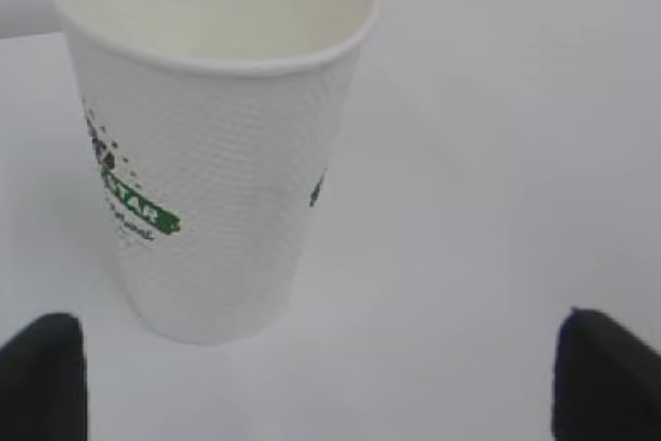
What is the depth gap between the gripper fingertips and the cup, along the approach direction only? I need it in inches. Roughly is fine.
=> ~4 in
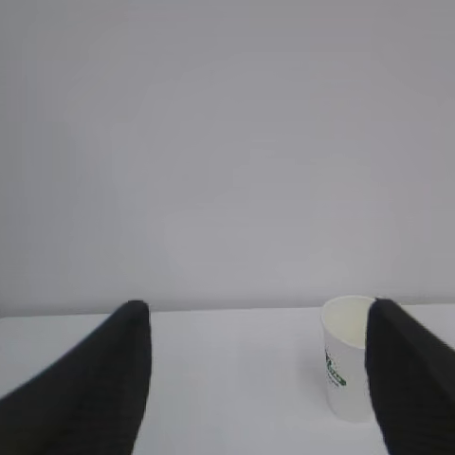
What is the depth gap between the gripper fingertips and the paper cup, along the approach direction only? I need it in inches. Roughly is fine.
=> ~11 in
